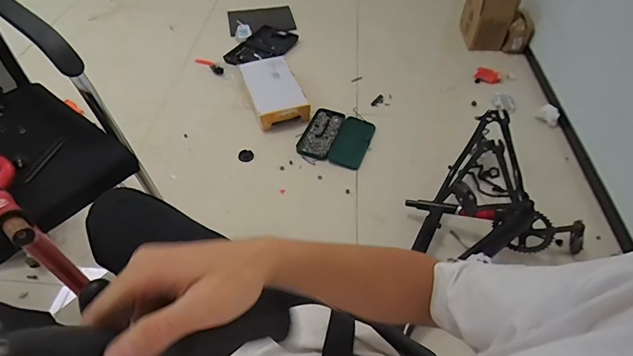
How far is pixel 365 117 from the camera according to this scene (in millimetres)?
1536

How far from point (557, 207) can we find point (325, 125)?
3.283 feet

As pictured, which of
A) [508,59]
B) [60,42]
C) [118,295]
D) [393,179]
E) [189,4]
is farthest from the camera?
[189,4]

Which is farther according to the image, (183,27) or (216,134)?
(183,27)

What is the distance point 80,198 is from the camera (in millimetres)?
762

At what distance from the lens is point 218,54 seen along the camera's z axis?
1737mm

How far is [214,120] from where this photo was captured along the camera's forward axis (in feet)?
4.867

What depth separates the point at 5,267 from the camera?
106.1 centimetres

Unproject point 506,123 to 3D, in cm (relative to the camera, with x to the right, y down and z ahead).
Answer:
(60.9, -17.4, 124.6)

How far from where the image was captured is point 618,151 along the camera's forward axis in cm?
107.9

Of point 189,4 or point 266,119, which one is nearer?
point 266,119

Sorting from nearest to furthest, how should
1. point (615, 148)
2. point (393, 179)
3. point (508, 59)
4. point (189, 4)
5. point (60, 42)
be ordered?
point (60, 42)
point (615, 148)
point (393, 179)
point (508, 59)
point (189, 4)

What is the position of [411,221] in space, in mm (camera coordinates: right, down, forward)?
(306, 140, 1250)

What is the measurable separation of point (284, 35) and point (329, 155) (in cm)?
75.5

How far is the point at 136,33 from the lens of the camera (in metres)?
1.855

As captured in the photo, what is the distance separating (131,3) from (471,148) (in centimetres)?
198.9

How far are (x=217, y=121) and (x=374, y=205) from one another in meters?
0.686

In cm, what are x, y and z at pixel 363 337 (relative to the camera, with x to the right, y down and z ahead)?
(5.4, 18.3, 44.4)

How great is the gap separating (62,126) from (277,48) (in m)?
1.119

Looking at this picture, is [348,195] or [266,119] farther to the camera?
[266,119]

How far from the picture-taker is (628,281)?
0.789 feet

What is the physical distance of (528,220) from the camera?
3.598 feet

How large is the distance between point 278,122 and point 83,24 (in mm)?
1371
